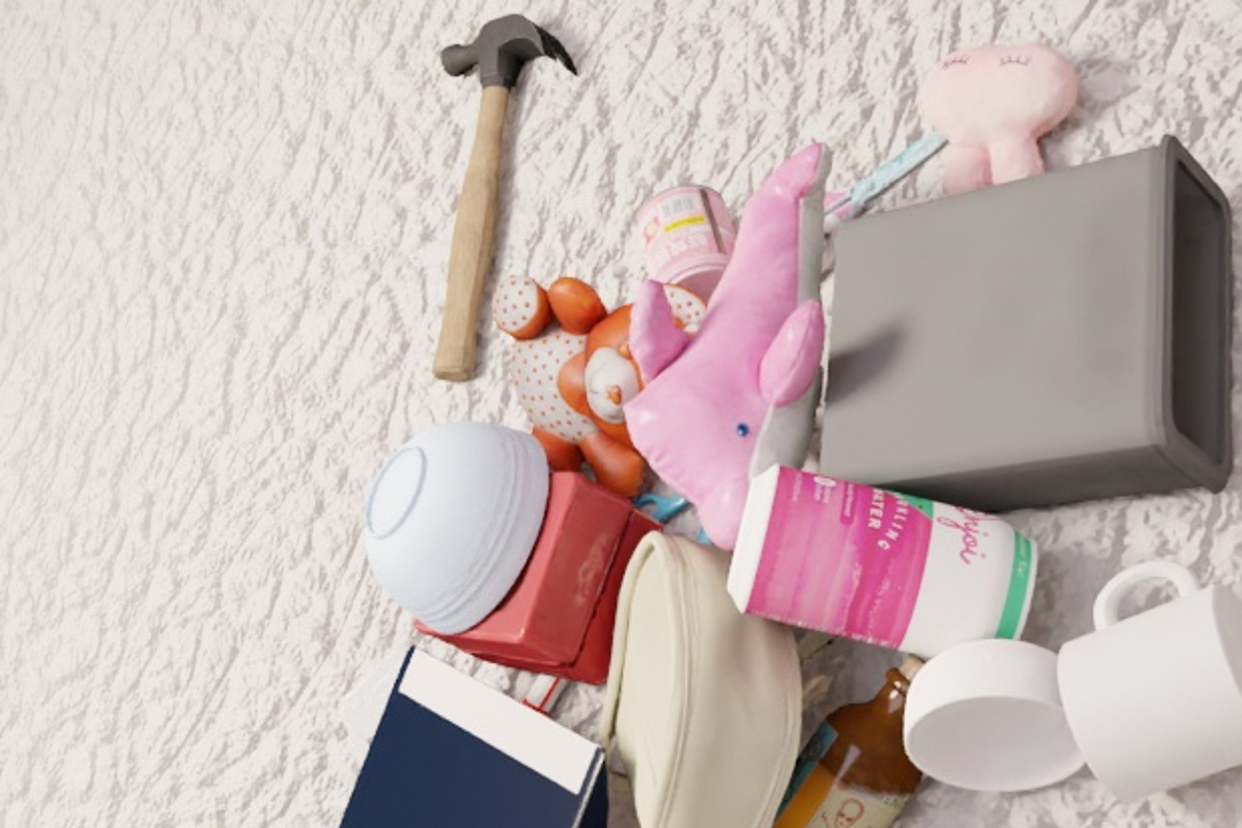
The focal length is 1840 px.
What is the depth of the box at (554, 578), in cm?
126.1
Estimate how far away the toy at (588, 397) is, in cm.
127.6
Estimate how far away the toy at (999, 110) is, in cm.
118.4
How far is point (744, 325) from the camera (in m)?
1.094
